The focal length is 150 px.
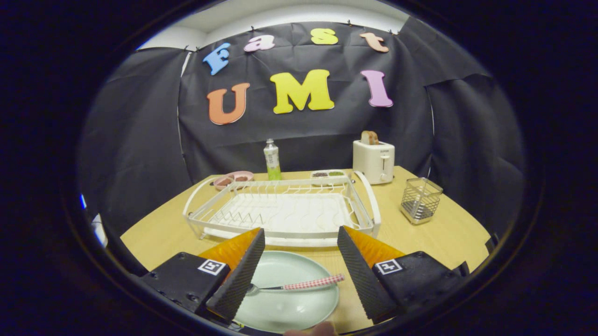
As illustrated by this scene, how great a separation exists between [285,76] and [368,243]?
91.1 cm

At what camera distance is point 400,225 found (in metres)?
0.28

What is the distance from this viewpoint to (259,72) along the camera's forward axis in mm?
667

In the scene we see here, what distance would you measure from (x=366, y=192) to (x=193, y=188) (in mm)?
832

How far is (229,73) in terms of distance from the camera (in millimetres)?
656

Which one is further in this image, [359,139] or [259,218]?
[359,139]

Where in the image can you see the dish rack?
(281, 213)

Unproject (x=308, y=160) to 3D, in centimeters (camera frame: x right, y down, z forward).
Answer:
(2.9, -7.3, 82.7)

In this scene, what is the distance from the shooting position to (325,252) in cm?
24.3

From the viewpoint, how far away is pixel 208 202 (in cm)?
33.7

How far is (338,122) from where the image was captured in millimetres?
758

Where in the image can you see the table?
[158, 233]

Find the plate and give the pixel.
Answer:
(285,295)

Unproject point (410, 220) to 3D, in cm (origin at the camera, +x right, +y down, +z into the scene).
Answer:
(26.6, 13.7, 28.4)

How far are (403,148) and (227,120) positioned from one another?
3.569 feet

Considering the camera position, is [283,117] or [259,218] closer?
[259,218]

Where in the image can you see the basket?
[420,200]

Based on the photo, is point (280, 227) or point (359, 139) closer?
point (280, 227)

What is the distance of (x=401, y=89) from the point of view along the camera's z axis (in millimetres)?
653

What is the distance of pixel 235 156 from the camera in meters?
0.83

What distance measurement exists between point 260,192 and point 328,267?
41.7 centimetres
